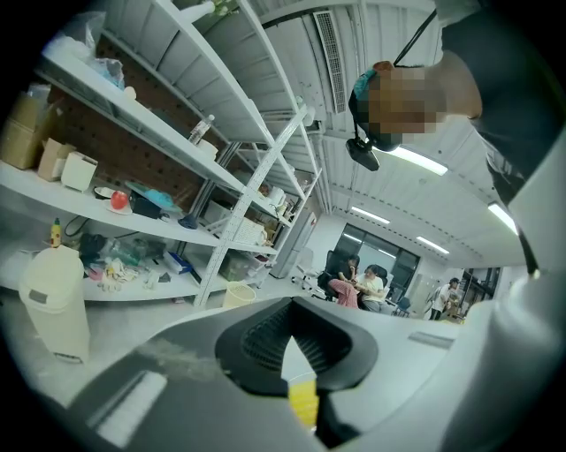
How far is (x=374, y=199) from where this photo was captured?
330.7 centimetres

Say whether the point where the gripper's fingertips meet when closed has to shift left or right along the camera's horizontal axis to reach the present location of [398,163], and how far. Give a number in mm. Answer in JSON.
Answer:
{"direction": "right", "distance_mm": 1981}

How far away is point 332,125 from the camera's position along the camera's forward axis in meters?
1.901

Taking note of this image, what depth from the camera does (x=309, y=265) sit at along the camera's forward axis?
107.33 inches

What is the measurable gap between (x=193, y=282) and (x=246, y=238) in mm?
572

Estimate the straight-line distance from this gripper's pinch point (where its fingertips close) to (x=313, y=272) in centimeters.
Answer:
270.6

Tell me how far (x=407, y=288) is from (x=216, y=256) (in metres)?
6.308

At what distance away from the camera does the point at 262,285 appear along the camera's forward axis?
1920 mm

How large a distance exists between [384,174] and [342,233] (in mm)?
3124

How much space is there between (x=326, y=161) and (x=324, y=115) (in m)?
1.566

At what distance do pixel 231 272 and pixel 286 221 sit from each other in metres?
0.859

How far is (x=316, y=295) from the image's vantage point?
2.325 m

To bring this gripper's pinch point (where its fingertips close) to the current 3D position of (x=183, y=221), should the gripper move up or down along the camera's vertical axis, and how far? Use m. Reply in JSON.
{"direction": "up", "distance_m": 0.110}

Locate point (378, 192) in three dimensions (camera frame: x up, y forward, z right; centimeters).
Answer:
(95.4, 297.8, 231.4)

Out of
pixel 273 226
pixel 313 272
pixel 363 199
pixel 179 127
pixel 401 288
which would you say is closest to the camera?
pixel 179 127

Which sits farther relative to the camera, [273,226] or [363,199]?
[363,199]

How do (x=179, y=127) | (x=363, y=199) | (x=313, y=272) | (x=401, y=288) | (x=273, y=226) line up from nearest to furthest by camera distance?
(x=179, y=127) < (x=273, y=226) < (x=313, y=272) < (x=363, y=199) < (x=401, y=288)

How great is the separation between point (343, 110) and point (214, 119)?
5.203ft

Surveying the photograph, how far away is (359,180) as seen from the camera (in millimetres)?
2980

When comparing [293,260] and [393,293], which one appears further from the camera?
[393,293]

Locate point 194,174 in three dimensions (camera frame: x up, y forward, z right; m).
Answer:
(0.525, 1.054, -0.878)

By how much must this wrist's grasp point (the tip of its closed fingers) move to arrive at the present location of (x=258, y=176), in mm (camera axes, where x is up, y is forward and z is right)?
(453, 825, -221)

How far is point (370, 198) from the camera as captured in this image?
335.7 cm

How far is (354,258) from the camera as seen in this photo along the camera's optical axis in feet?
7.033

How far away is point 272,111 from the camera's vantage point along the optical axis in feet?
3.414

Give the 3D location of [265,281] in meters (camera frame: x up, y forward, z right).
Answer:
(-0.862, 2.143, -0.366)

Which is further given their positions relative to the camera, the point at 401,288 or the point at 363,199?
the point at 401,288
